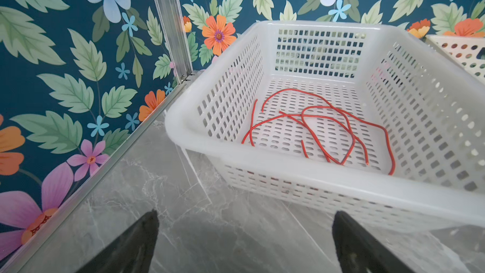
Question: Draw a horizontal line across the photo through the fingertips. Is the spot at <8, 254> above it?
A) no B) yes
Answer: A) no

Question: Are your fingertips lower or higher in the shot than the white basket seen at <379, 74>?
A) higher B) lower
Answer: B) lower

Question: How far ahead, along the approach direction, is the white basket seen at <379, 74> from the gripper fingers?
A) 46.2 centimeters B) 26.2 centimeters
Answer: B) 26.2 centimeters

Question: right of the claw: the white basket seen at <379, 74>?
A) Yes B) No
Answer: A) Yes

